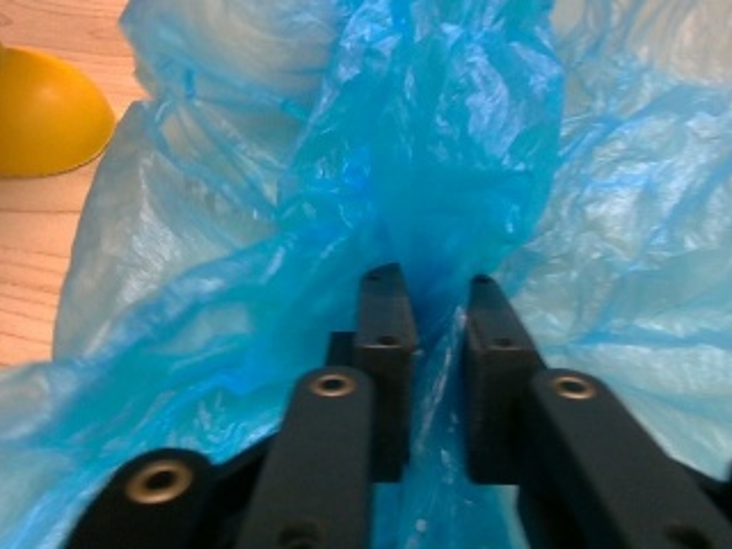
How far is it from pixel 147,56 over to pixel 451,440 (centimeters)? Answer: 14.4 centimeters.
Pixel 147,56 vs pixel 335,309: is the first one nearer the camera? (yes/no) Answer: No.
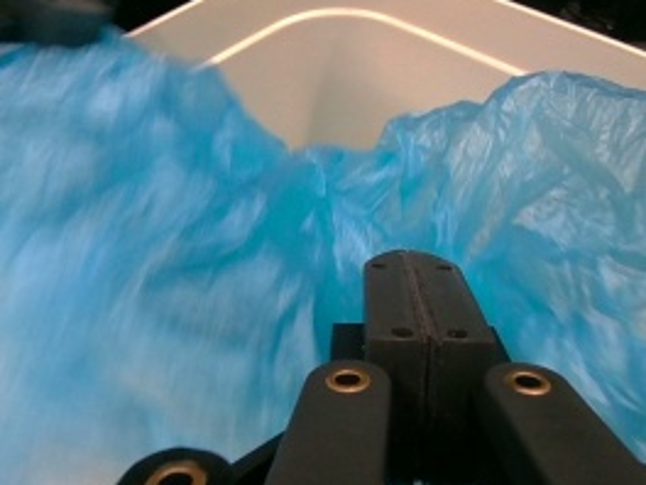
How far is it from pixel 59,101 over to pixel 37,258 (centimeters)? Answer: 5.4 centimeters.
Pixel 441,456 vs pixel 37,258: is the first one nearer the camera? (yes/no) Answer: Yes.
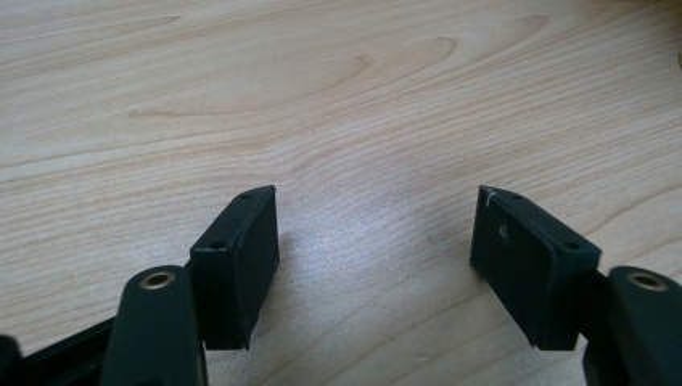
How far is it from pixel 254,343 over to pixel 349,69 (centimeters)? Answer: 11.1 centimeters.
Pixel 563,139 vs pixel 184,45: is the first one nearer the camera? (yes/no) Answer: Yes.
